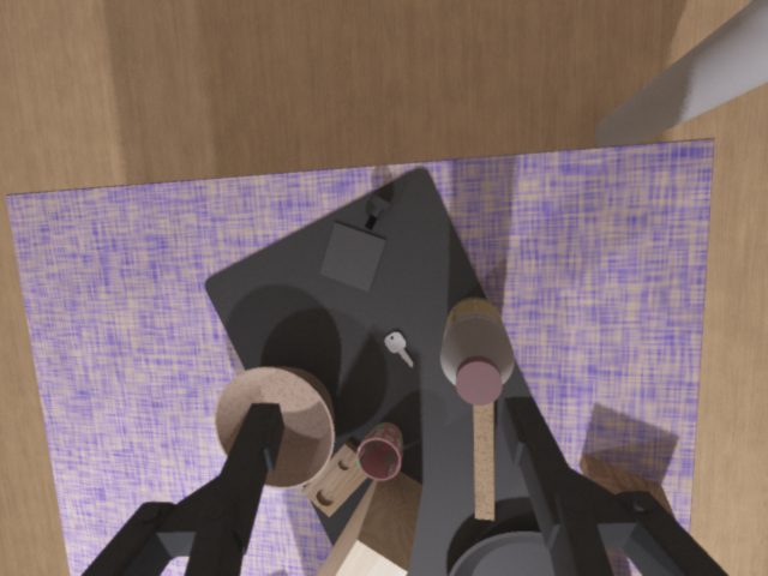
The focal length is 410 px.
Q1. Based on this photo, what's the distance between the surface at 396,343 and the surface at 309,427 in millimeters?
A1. 150

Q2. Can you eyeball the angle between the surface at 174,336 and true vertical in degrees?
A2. 90

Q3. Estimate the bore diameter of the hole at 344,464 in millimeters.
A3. 14

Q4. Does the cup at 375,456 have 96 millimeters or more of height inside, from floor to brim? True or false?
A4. False

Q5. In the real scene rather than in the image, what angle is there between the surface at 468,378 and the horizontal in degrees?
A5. 0

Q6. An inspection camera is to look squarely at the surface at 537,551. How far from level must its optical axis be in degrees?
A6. 90

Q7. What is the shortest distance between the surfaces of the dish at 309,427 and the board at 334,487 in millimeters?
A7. 19

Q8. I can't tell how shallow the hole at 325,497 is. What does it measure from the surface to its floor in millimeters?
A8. 7

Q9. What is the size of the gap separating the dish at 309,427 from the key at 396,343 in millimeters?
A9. 84

